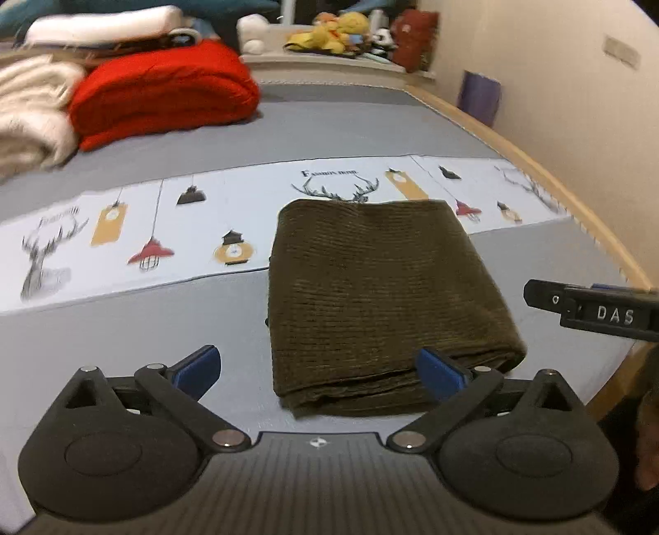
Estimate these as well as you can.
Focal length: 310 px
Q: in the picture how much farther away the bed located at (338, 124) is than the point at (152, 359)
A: ~55.1 centimetres
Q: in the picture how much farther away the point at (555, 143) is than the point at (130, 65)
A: ~38.9 centimetres
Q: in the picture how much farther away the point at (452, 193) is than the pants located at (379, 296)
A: ~29.4 centimetres
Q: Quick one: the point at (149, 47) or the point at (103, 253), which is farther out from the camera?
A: The point at (149, 47)
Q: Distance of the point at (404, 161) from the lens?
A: ~71.1 centimetres
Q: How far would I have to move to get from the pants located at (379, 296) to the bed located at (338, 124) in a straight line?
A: ~71.6 centimetres
